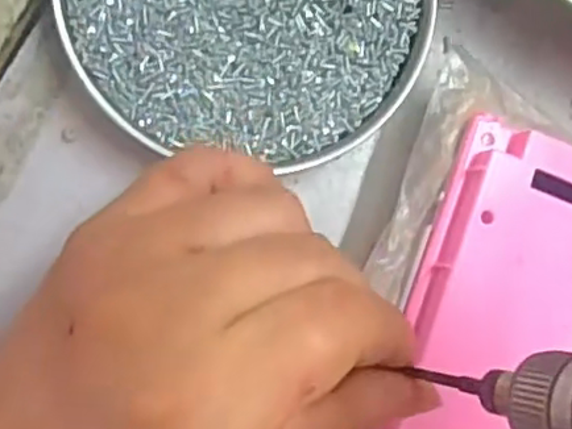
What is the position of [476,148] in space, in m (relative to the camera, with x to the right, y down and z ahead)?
(0.067, -0.023, 0.275)

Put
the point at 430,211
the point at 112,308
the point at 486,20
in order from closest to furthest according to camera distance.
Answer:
the point at 112,308 < the point at 430,211 < the point at 486,20

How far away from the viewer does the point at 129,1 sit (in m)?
0.28

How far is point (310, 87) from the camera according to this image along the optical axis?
0.962ft

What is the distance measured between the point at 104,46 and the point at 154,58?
0.058ft

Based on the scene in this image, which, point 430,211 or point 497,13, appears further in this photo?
point 497,13

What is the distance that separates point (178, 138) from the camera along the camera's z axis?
0.28m

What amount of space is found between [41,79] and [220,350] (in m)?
0.17

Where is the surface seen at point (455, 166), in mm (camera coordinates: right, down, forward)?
(60, -17, 275)

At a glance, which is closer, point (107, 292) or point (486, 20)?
point (107, 292)

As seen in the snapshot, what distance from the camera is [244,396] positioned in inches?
6.50

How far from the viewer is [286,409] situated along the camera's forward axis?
0.554ft

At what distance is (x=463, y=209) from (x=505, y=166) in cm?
2.0

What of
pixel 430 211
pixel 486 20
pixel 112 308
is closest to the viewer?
pixel 112 308

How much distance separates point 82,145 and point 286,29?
0.287 feet

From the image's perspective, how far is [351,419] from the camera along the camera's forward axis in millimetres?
200

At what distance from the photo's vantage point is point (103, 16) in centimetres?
27.1

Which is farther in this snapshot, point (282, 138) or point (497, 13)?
point (497, 13)

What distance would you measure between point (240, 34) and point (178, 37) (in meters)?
0.02

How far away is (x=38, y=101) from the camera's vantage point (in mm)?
290

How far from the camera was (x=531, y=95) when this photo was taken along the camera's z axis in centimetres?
32.4

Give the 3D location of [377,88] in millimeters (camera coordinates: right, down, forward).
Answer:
(35, -48, 296)

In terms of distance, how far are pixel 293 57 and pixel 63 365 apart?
6.21 inches
